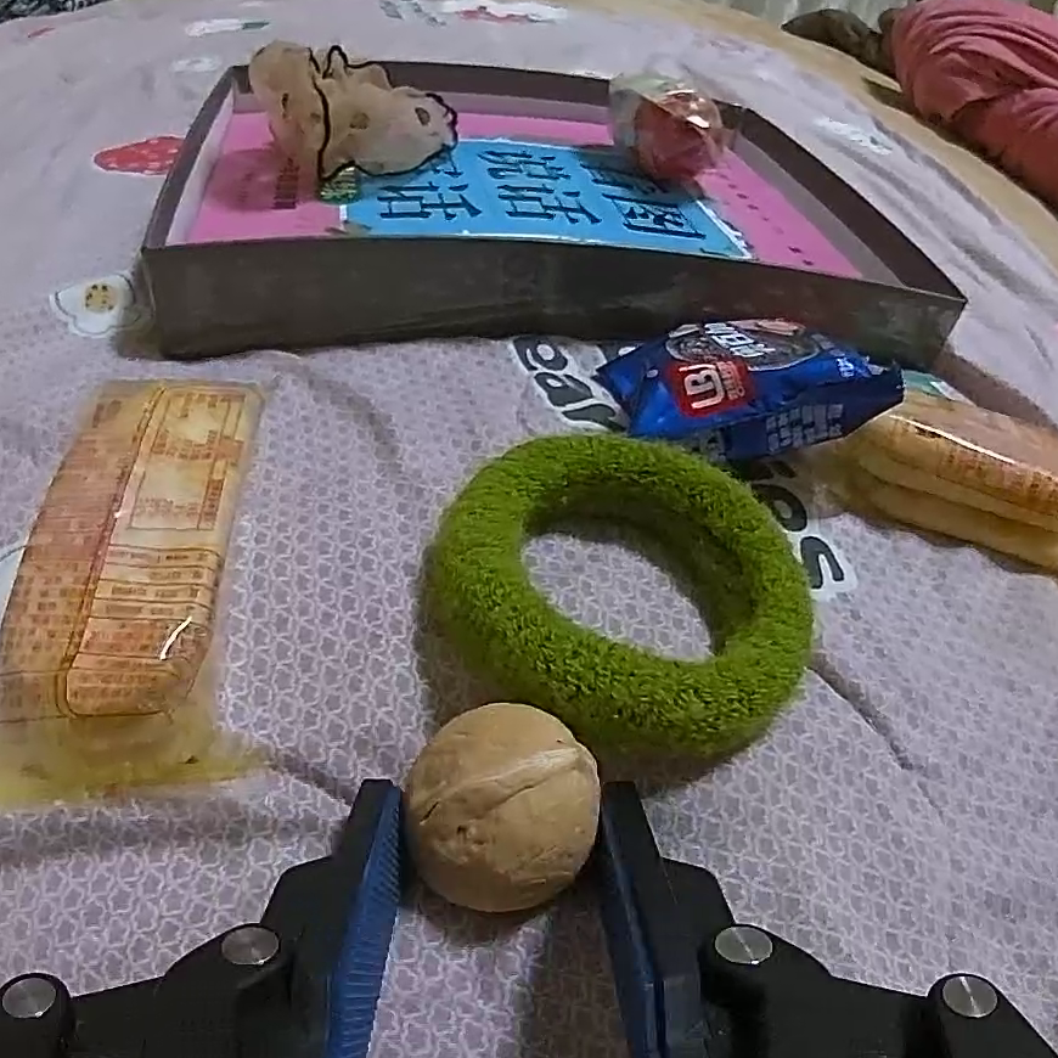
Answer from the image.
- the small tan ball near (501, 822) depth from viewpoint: 0.104 metres
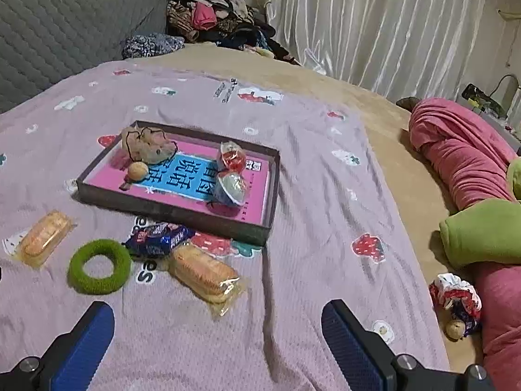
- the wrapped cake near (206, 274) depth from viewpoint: 0.306 metres
